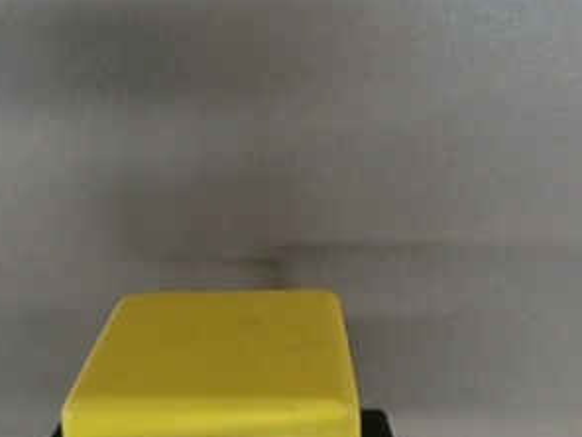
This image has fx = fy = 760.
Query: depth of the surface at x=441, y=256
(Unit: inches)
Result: I'd estimate 7.8 inches.
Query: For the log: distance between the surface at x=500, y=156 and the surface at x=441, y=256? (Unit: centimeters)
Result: Straight line: 3.0 centimeters.
